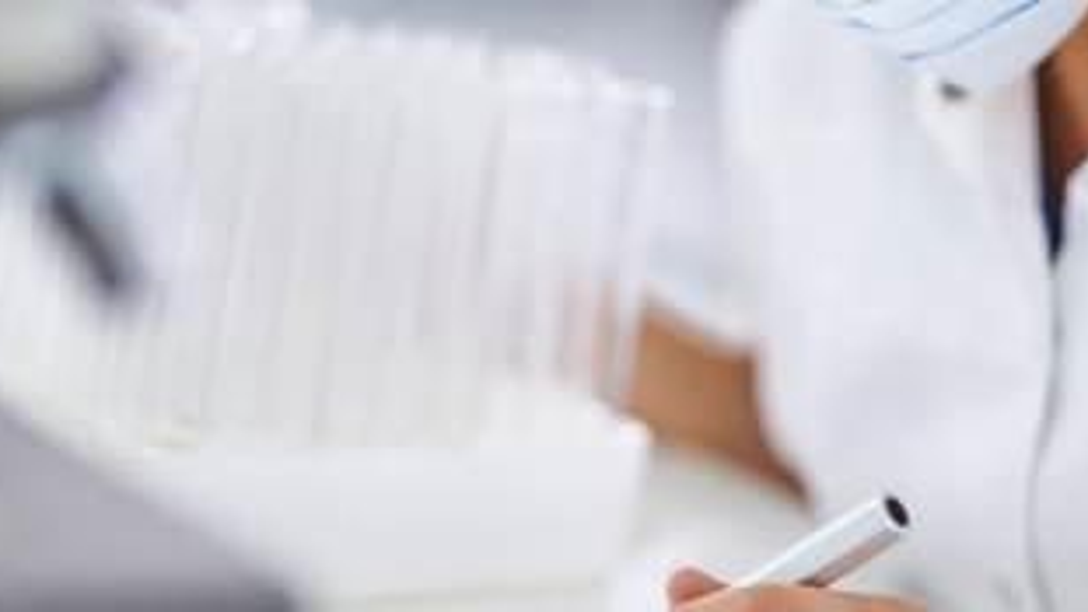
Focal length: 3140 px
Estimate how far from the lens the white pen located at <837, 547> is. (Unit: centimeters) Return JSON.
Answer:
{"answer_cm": 83.2}
